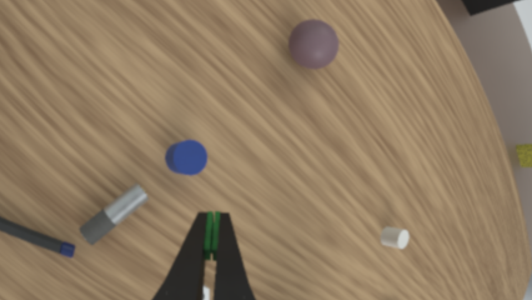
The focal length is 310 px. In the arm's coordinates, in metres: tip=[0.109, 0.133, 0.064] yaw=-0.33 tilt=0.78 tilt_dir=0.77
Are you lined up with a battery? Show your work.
Battery: pixel (114, 214)
Spot straight below the gripper: (172, 197)
Gap right in the image ≈ -0.042 m
Gap up in the image ≈ -0.010 m
Image right, in the arm's axes = (cos(yaw), sin(yaw)) = (cos(-0.33), sin(-0.33)) = (0.946, -0.324)
Image up, in the arm's axes = (-sin(yaw), cos(yaw)) = (0.324, 0.946)
Move = gap right × image right + gap up × image up = -0.042 × (0.946, -0.324) + (-0.010) × (0.324, 0.946) = (-0.043, 0.004) m
Target = tip + move = (0.109, 0.133) + (-0.043, 0.004) = (0.066, 0.137) m
Distance to move = √((-0.043)² + 0.004²) = 0.043 m
Lined up (within 0.02 m)? 0.043 ≥ 0.02, so no
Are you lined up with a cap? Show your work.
Cap: pixel (186, 158)
Spot straight below the gripper: (172, 197)
Gap right in the image ≈ 0.002 m
Gap up in the image ≈ 0.027 m
Image right, in the arm's axes = (cos(yaw), sin(yaw)) = (cos(-0.33), sin(-0.33)) = (0.946, -0.324)
Image up, in the arm's axes = (-sin(yaw), cos(yaw)) = (0.324, 0.946)
Move = gap right × image right + gap up × image up = 0.002 × (0.946, -0.324) + 0.027 × (0.324, 0.946) = (0.011, 0.025) m
Target = tip + move = (0.109, 0.133) + (0.011, 0.025) = (0.120, 0.158) m
Distance to move = √(0.011² + 0.025²) = 0.027 m
Lined up (within 0.02 m)? 0.027 ≥ 0.02, so no
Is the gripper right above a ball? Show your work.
Ball: pixel (314, 44)
Spot straight below the gripper: (172, 197)
Gap right in the image ≈ 0.095 m
Gap up in the image ≈ 0.117 m
Image right, in the arm's axes = (cos(yaw), sin(yaw)) = (cos(-0.33), sin(-0.33)) = (0.946, -0.324)
Image up, in the arm's axes = (-sin(yaw), cos(yaw)) = (0.324, 0.946)
Move = gap right × image right + gap up × image up = 0.095 × (0.946, -0.324) + 0.117 × (0.324, 0.946) = (0.128, 0.080) m
Target = tip + move = (0.109, 0.133) + (0.128, 0.080) = (0.237, 0.213) m
Distance to move = √(0.128² + 0.080²) = 0.151 m
Lined up (within 0.02 m)? 0.151 ≥ 0.02, so no
